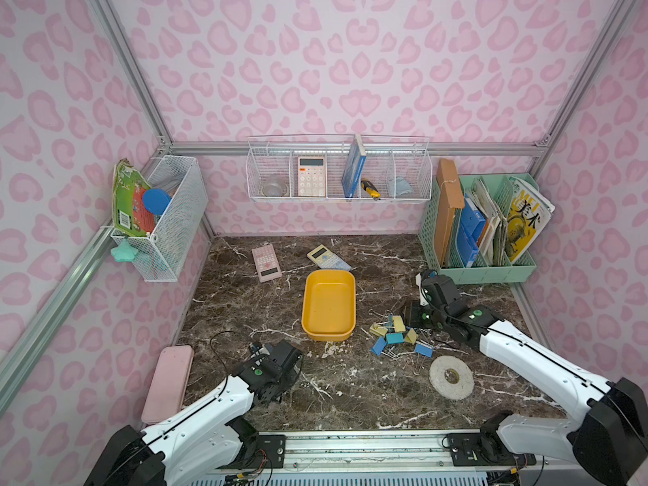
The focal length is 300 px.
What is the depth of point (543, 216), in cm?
93.6
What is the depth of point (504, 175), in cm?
103.6
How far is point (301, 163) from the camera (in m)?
0.963
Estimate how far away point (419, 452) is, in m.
0.758
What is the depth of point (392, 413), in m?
0.808
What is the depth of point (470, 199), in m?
1.022
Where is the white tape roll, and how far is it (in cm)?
(458, 391), 83.4 cm
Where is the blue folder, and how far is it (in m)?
(472, 223), 0.984 m
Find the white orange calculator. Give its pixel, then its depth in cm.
(311, 179), 96.3 cm
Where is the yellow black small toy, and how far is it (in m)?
(366, 185), 0.980 m
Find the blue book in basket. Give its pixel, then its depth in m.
(354, 166), 0.888 m
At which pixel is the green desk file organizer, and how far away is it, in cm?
(475, 229), 97.5 cm
